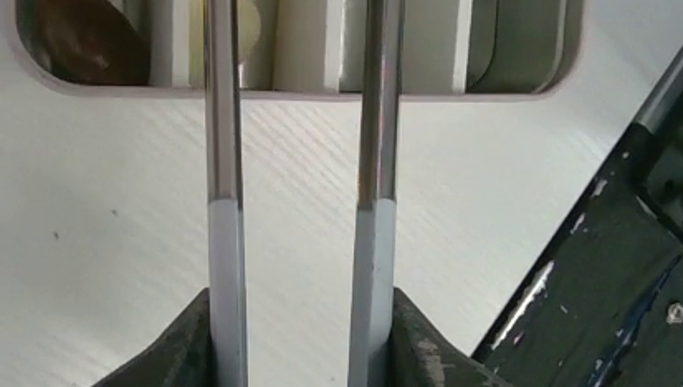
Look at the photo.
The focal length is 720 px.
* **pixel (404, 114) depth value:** 28.5 centimetres
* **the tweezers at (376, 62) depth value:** 11.5 centimetres
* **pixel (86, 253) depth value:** 24.1 centimetres
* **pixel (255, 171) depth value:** 26.2 centimetres
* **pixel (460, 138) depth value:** 29.7 centimetres
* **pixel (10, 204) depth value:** 22.9 centimetres
